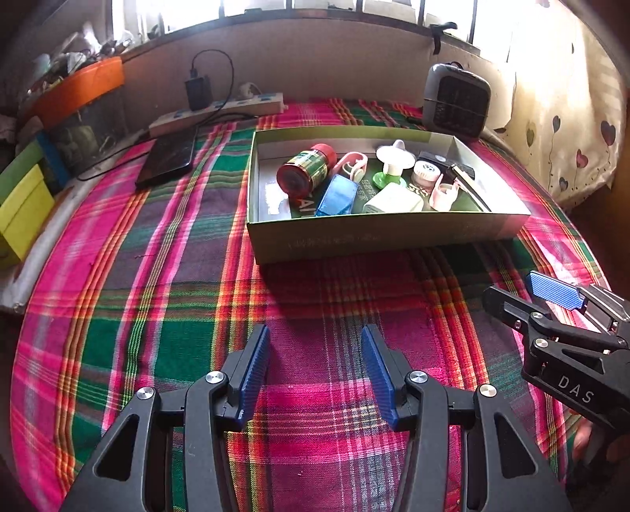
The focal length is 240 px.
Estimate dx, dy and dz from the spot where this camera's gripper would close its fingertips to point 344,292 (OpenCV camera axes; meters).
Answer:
(0.018, -0.020, 0.012)

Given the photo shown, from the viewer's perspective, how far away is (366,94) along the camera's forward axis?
422mm

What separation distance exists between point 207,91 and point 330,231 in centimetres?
39.7

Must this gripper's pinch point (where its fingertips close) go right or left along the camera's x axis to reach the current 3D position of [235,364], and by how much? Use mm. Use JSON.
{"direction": "left", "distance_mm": 30}

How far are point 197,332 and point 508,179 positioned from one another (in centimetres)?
41.9

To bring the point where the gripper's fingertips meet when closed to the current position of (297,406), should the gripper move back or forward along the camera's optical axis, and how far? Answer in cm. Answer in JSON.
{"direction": "back", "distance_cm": 2.7}

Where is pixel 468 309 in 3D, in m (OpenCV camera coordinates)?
(0.101, 0.027, 0.135)

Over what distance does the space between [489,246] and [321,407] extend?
0.602ft

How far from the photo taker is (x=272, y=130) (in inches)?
8.33

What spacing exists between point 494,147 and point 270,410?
21.99 inches

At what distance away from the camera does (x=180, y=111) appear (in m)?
0.34

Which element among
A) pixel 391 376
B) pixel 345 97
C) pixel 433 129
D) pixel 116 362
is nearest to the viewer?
pixel 391 376

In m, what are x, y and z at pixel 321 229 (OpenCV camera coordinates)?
(0.004, -0.022, 0.135)

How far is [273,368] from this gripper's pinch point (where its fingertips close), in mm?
30

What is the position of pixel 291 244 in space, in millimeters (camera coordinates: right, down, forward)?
(-13, -13, 141)

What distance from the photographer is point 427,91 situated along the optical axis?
281 mm

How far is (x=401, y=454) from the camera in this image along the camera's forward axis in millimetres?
86

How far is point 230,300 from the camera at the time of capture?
0.452ft

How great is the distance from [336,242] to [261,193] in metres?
0.09

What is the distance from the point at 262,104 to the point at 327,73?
7.06 inches

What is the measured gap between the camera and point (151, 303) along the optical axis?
134 millimetres

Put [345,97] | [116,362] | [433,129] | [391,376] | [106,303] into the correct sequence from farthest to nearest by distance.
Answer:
[345,97], [433,129], [106,303], [116,362], [391,376]

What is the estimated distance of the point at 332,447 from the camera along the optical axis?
9.1 centimetres

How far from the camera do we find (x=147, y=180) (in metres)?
0.21

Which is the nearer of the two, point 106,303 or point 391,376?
point 391,376

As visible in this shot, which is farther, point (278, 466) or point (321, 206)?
point (321, 206)

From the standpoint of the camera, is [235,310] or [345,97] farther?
[345,97]
